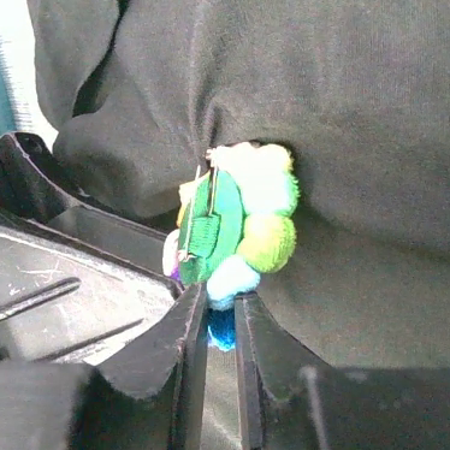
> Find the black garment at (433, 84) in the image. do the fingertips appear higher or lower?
lower
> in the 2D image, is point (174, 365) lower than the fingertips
yes
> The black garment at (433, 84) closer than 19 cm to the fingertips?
yes
